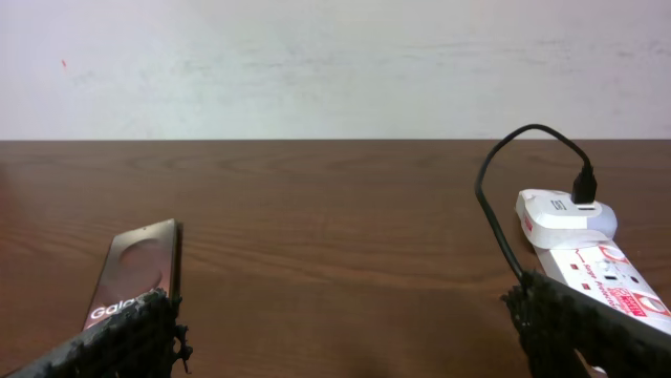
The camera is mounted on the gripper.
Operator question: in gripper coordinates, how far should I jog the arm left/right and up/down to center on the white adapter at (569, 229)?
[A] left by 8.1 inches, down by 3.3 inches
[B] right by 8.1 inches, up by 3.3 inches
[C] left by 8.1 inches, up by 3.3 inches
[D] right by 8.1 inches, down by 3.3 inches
[D] right by 8.1 inches, down by 3.3 inches
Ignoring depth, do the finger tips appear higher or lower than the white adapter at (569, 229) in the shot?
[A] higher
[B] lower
[B] lower
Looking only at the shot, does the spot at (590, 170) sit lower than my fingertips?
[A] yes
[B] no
[B] no
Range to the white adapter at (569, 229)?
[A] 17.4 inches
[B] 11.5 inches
[B] 11.5 inches
